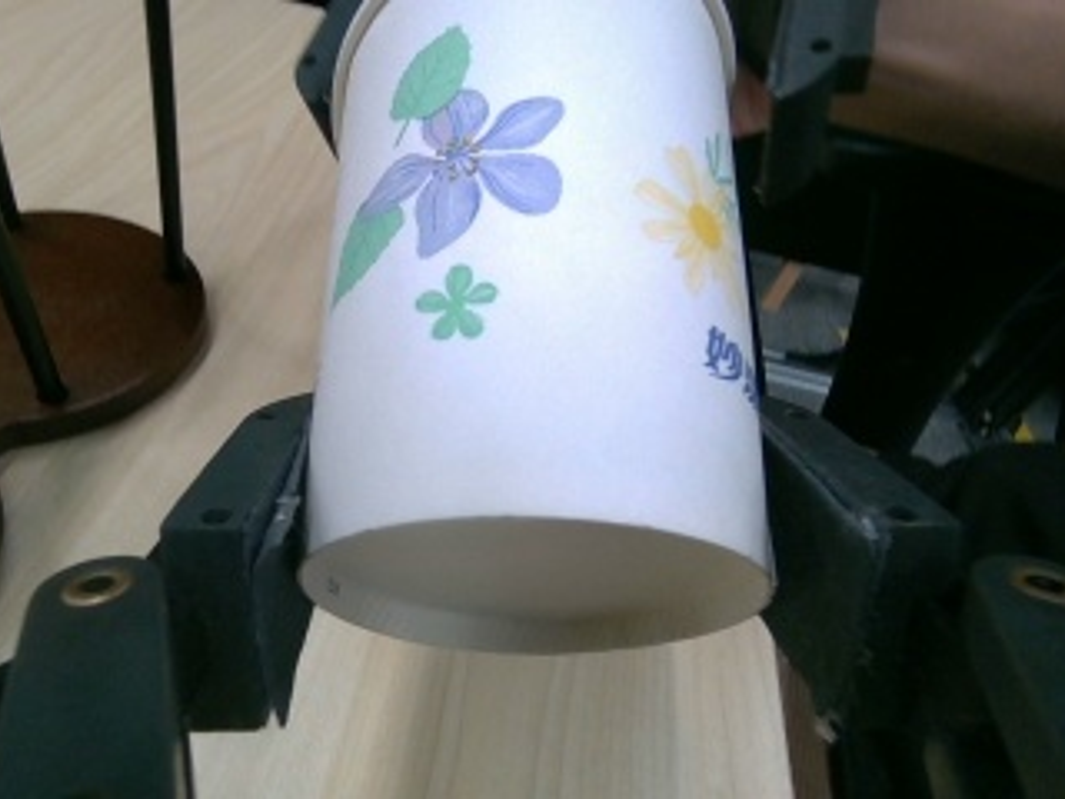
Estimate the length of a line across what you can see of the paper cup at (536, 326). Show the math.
Actual span ≈ 4.4 cm
Edge pixels: (327, 326), (750, 326)
Span in pixels = 750 - 327 = 423 px
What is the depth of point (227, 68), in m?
0.402
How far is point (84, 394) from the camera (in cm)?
20.9
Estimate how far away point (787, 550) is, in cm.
7.5
